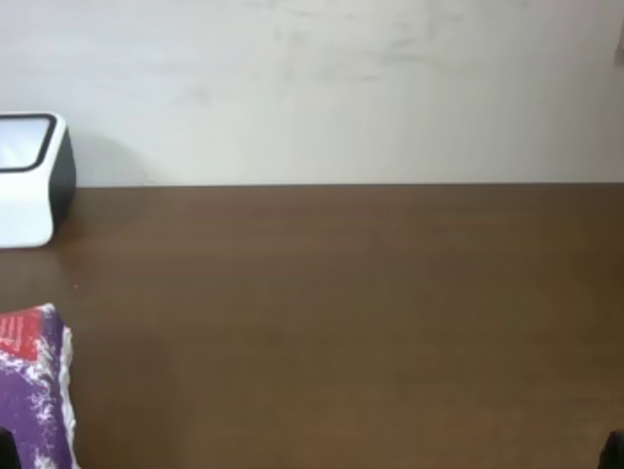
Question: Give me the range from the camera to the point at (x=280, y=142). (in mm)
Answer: about 616 mm

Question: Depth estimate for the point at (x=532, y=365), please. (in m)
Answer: about 0.37 m

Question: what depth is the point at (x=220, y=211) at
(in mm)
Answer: about 580 mm

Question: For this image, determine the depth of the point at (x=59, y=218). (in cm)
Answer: about 53 cm

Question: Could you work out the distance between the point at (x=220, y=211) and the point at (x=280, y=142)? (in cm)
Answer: about 10 cm

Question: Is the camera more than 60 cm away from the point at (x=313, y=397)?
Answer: no

